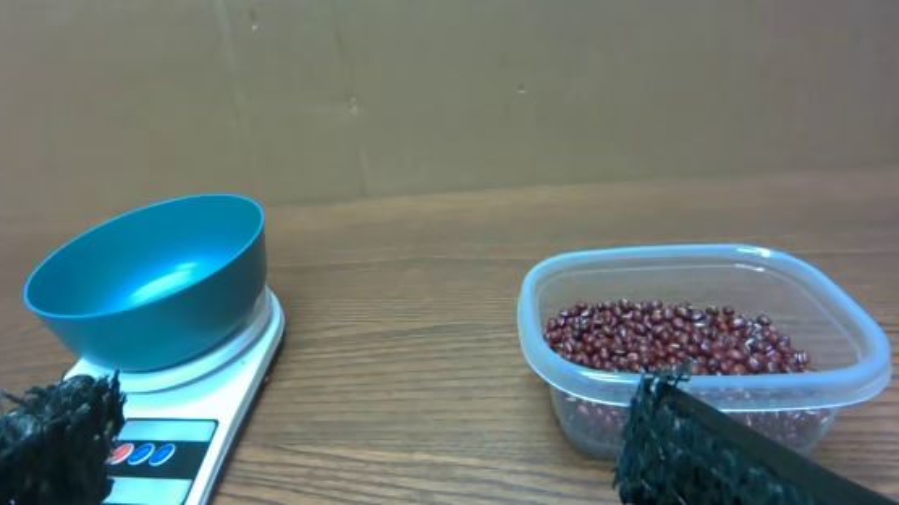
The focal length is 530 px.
Query: How far must the end effector move forward until its tips are level with the white scale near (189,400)? Roughly is fine. Reply in plain English.
Result: About 19 cm, forward only.
Query: Measure the sideways offset of the bowl near (131,319) from the jaws. Roughly is fine. Reply in plain English.
Result: Best guess: 15 cm to the left.
Query: sideways move needed to align with the white scale? Roughly is fine. Reply in plain English.
Result: It comes to 12 cm to the left.
